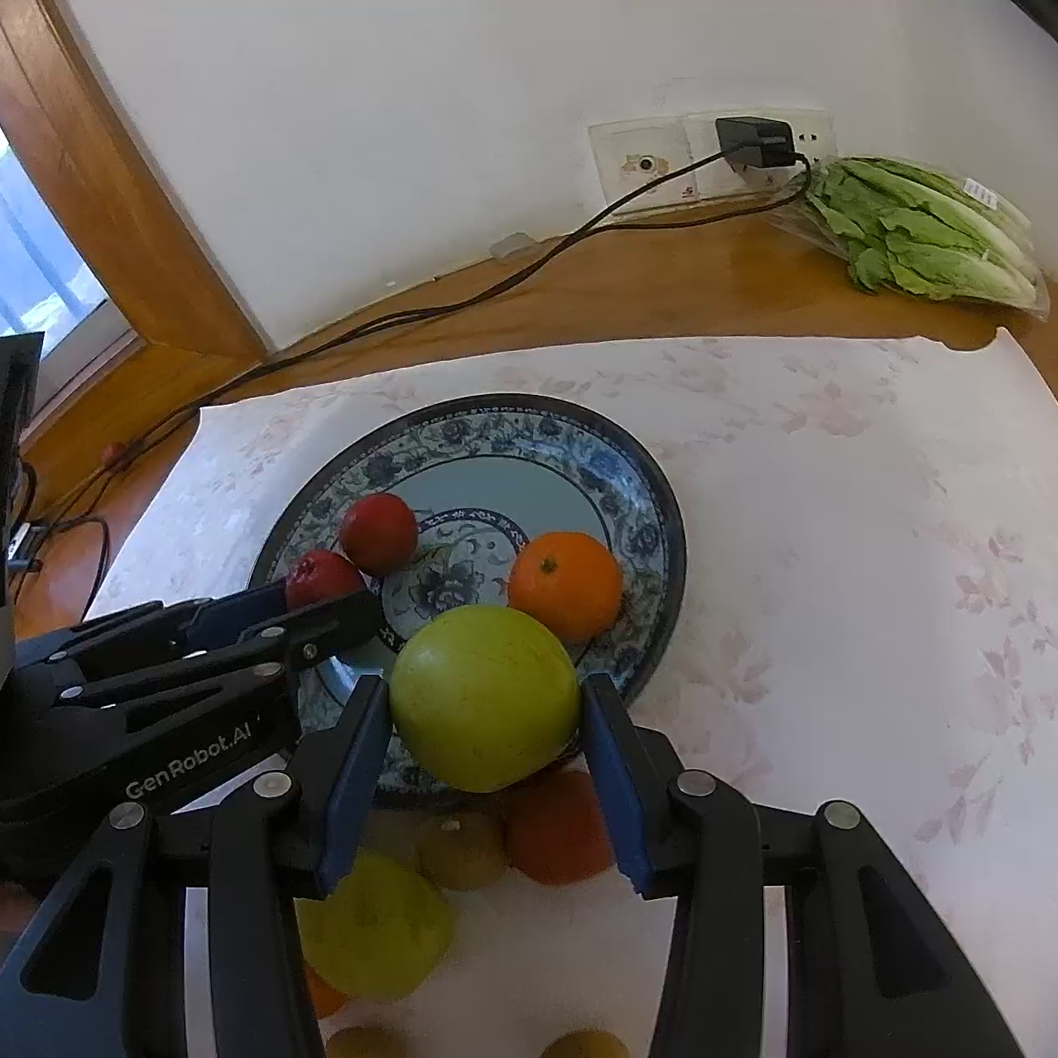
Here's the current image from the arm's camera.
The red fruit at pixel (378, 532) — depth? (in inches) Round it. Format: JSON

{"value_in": 7}

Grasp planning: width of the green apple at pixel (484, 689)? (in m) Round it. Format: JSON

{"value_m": 0.04}

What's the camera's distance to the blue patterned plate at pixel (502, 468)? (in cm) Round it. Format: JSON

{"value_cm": 22}

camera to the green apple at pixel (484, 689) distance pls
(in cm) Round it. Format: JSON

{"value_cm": 10}

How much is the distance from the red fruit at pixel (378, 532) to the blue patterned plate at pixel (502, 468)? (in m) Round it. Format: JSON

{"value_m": 0.06}

